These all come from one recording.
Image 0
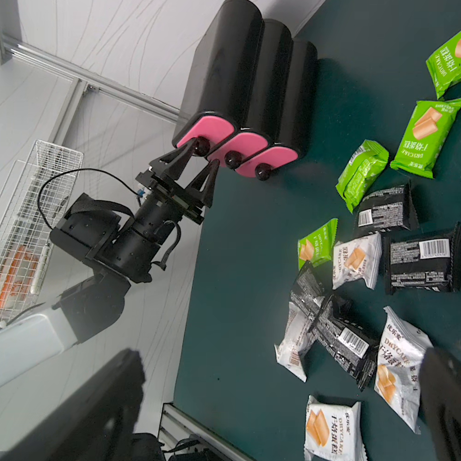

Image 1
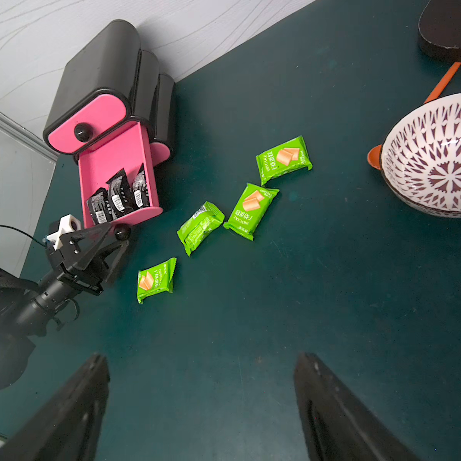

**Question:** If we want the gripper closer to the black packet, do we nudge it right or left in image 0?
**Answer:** right

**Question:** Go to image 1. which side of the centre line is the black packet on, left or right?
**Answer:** left

